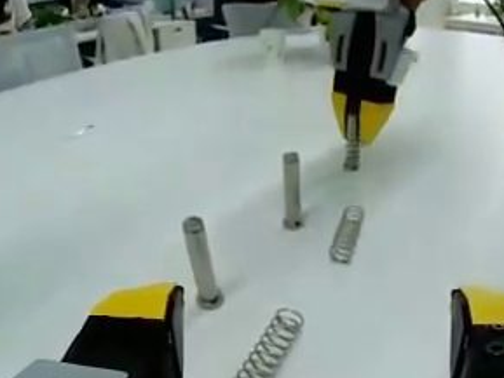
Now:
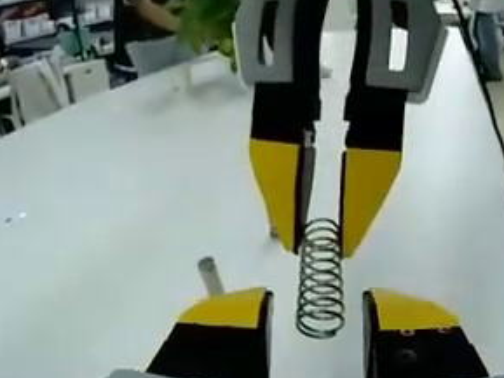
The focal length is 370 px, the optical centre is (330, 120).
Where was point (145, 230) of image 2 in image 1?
[225, 151]
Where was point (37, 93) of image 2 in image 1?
[123, 40]
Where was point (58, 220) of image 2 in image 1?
[139, 134]
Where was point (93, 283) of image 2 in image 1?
[166, 184]
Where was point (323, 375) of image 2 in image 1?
[370, 285]
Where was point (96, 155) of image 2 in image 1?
[184, 92]
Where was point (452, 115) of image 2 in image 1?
out of view
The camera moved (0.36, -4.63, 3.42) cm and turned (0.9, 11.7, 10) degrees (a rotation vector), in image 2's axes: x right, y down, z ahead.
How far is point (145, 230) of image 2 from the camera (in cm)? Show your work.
Match in image 1: (225, 151)
Lens distortion: too large to triangulate
Depth ~ 33.8 cm
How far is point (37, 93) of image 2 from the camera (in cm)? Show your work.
Match in image 1: (123, 40)
Lens distortion: too large to triangulate
Depth ~ 208.5 cm
